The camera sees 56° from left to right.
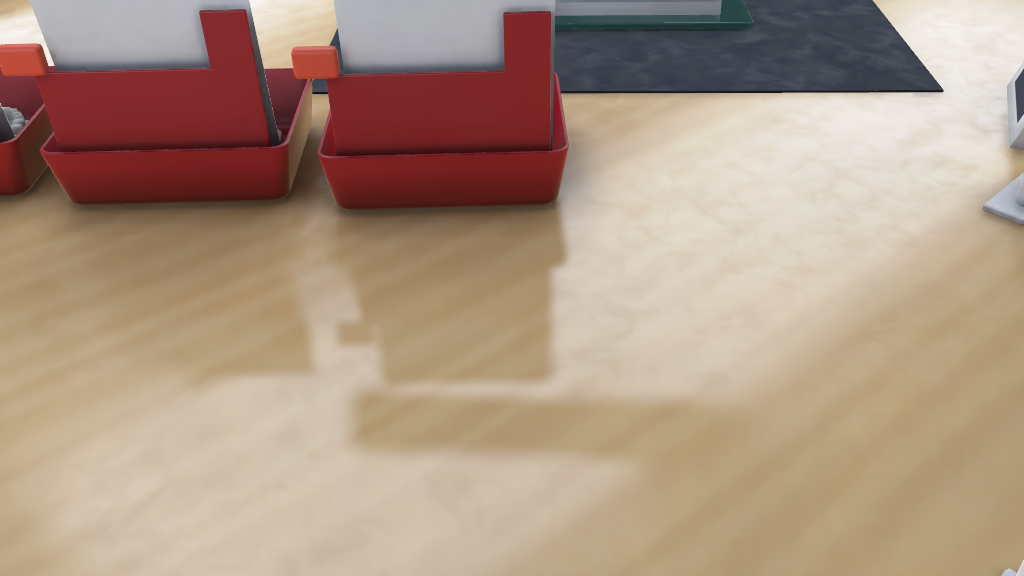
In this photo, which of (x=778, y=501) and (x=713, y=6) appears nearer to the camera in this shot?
(x=778, y=501)

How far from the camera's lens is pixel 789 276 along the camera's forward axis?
0.710 m

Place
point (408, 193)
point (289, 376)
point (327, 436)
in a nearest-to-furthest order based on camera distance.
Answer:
point (327, 436) < point (289, 376) < point (408, 193)

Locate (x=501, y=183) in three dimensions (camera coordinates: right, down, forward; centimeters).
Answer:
(-0.8, -8.4, 77.5)

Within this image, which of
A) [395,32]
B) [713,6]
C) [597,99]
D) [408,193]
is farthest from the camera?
[713,6]

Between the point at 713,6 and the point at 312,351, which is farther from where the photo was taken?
the point at 713,6

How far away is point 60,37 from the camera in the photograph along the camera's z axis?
0.727 meters

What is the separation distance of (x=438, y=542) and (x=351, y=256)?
0.945 feet

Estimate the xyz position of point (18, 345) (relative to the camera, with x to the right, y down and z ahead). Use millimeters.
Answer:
(-338, 39, 659)

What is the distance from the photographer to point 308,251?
29.42 inches

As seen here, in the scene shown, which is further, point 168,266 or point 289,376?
point 168,266

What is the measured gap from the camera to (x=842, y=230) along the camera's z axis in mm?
760

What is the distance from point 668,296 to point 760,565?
236 millimetres

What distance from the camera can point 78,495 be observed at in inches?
21.60

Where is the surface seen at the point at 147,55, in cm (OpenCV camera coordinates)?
(-28.0, -17.9, 74.0)

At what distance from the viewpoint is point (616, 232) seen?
30.01 inches

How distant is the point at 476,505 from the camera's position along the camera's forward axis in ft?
1.765

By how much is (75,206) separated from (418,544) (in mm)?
477

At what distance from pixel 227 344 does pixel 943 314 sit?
0.496 m

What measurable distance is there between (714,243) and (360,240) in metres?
0.277

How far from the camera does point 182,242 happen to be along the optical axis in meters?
0.761

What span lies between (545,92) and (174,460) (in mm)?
377

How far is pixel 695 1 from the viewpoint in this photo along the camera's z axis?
1.108 m
